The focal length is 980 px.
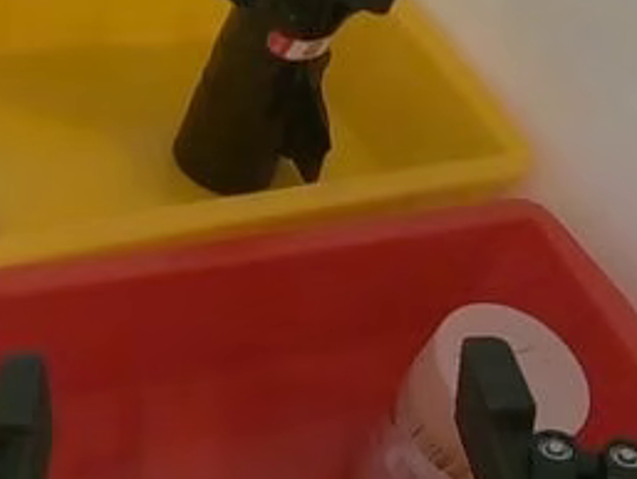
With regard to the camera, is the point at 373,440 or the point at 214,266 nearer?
the point at 214,266

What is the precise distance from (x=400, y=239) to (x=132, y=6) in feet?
0.615

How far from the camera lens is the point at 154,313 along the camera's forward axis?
309 millimetres

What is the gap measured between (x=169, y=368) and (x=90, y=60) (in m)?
0.173

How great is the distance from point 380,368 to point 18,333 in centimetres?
15.0

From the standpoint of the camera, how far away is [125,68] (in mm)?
447

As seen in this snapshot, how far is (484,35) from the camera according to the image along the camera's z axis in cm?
43.6

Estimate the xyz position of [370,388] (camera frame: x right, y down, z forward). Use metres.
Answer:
(0.019, 0.055, 0.375)

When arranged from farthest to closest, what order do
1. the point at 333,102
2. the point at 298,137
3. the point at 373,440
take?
the point at 333,102
the point at 298,137
the point at 373,440

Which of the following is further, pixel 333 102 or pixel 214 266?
pixel 333 102

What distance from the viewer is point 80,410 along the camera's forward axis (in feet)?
1.076

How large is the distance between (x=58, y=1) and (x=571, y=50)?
0.725 ft

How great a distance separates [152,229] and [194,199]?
0.110m

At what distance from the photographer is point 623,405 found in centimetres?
34.9

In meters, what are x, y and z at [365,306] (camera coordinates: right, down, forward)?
(0.016, 0.024, 0.364)

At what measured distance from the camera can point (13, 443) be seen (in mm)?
155

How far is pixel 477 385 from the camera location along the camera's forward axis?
0.172m

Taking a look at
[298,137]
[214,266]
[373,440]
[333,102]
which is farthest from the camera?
[333,102]

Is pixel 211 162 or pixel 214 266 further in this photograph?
pixel 211 162

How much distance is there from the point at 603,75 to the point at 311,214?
0.463ft

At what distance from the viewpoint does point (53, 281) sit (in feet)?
0.908

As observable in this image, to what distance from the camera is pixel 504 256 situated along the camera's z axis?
1.240ft

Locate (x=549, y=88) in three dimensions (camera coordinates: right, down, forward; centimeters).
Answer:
(9.5, -6.4, 41.5)
